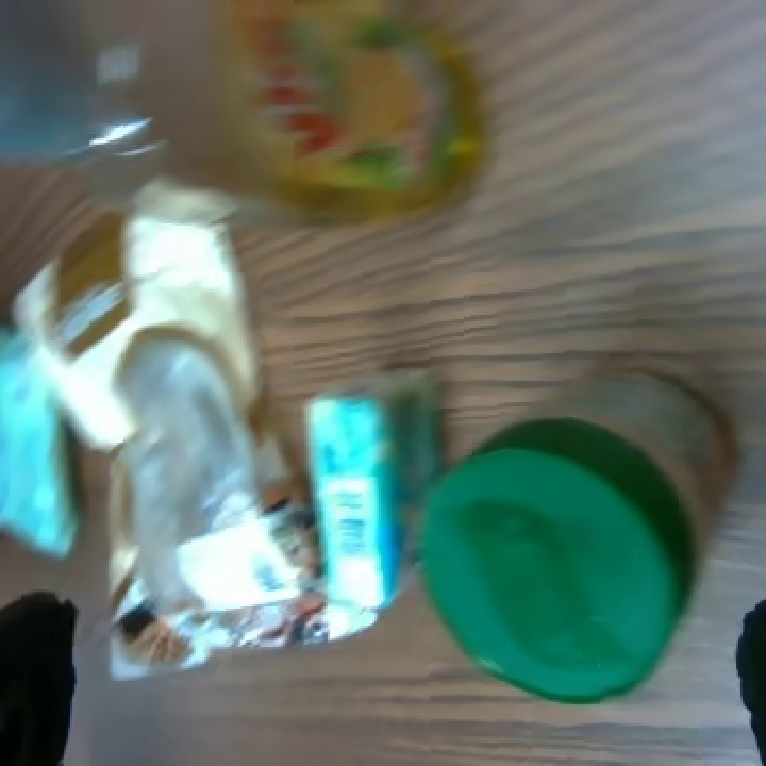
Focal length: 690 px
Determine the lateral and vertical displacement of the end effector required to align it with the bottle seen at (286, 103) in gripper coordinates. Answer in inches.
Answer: 1.2 inches to the left / 2.5 inches up
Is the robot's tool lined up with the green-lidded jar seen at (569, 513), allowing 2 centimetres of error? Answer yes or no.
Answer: no
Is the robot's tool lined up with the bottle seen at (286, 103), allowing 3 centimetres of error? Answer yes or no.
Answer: no
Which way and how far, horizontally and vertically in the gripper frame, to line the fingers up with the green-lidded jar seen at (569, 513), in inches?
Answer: 1.3 inches to the right / 0.8 inches down
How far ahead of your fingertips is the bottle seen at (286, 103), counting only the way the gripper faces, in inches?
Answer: approx. 3.5 inches
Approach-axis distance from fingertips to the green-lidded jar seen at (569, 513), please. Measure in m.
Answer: approx. 0.057 metres
